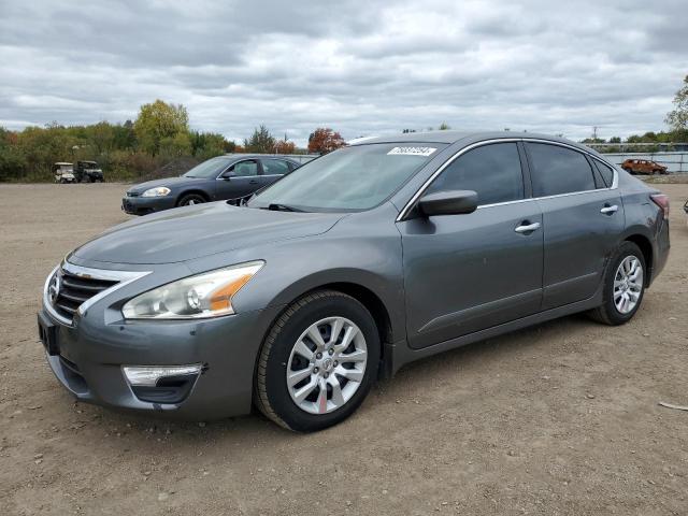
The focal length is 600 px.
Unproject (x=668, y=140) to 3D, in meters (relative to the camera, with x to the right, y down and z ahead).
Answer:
(38.40, -13.95, 71.50)

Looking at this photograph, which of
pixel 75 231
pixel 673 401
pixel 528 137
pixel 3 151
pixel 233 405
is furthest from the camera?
pixel 3 151

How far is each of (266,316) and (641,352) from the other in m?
3.01

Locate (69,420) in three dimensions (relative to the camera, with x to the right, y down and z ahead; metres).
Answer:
(-1.55, 0.92, 3.41)

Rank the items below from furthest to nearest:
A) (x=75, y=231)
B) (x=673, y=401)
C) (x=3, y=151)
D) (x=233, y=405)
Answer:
(x=3, y=151), (x=75, y=231), (x=673, y=401), (x=233, y=405)

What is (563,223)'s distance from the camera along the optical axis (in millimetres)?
4348

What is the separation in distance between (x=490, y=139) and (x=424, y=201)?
1.03m

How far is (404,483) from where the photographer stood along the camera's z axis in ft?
9.00

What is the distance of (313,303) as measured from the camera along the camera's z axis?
10.1ft

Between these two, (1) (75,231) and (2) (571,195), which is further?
(1) (75,231)

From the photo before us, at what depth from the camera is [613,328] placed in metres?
5.00

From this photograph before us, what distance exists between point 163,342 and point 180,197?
33.1ft

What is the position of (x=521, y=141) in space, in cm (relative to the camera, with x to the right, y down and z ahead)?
(130, -85, 440)

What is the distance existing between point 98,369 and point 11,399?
4.16 feet

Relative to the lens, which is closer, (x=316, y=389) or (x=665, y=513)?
(x=665, y=513)

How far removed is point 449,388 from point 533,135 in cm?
205

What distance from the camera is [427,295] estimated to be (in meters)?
3.54

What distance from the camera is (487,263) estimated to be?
12.6 ft

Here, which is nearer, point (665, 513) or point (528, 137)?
point (665, 513)

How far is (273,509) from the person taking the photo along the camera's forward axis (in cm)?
257

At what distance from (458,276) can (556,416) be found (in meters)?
0.96

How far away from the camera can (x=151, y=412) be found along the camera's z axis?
2.83 metres

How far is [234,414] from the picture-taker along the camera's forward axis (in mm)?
2996
